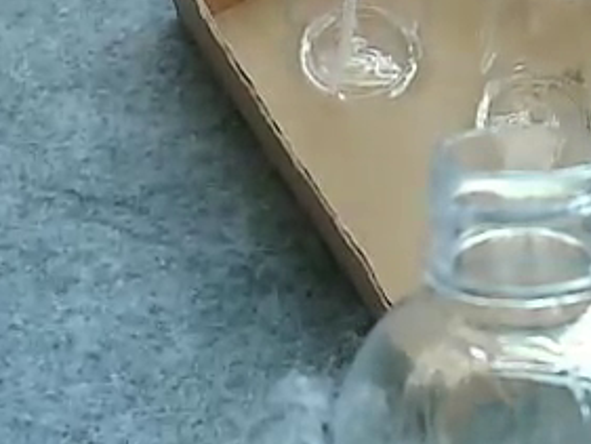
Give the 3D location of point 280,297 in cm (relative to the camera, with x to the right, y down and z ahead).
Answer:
(-0.4, 2.0, 25.7)

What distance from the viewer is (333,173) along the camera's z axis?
274 mm

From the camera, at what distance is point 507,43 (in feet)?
0.770

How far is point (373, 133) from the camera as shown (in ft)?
0.918

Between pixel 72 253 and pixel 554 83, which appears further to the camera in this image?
pixel 72 253

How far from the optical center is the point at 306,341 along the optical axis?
250mm

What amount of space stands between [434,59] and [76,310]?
12.7 centimetres

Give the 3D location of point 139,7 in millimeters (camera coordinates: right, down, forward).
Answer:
(-47, -66, 313)

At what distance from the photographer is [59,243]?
27.2 cm

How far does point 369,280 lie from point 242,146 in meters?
0.076

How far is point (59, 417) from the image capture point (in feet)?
0.807

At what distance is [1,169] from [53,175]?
1.5 centimetres

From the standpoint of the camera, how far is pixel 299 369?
246 mm

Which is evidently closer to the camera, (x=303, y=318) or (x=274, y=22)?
(x=303, y=318)

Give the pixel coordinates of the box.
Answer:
(221,15)

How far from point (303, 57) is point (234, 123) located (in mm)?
28

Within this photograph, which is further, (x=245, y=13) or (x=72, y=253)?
(x=245, y=13)

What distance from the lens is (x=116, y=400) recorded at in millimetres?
247
